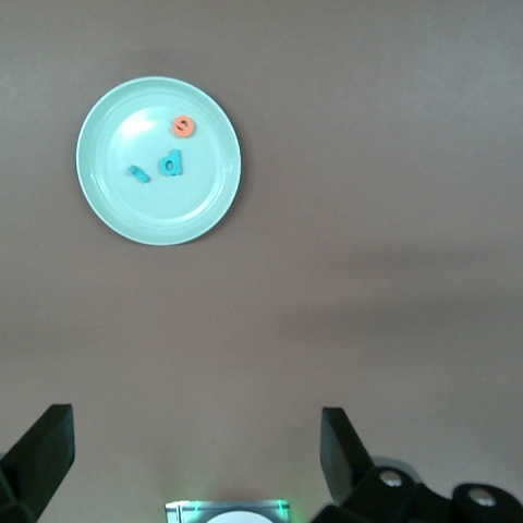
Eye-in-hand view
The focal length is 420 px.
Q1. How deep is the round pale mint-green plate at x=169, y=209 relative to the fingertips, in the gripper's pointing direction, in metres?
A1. About 0.391 metres along the axis.

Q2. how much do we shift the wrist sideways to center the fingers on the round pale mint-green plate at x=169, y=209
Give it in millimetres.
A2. Roughly 63 millimetres to the left.

